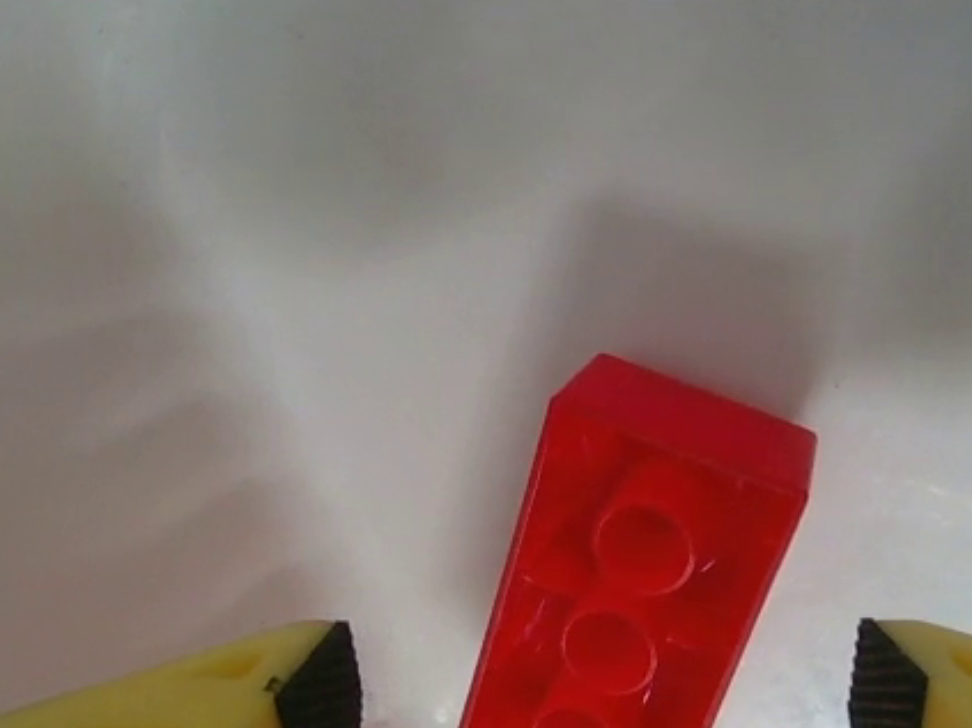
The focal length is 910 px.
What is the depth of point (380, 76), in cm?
12.6
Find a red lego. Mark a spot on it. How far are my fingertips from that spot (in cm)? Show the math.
Where the fingertips would meet: at (608, 665), depth ~ 9.3 cm
Red lego: at (665, 497), depth ~ 10.5 cm
Ahead = object depth - fingertip depth = 10.5 - 9.3 = 1.2 cm
Right of the fingertips ~ 0.7 cm
Down from the fingertips ~ -1.5 cm
Straight-line distance = sqrt(ahead**2 + right**2 + down**2) = sqrt(1.2**2 + 0.7**2 + (-1.5)**2) = 2.0 cm
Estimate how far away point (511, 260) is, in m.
0.129
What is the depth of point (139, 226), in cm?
13.7
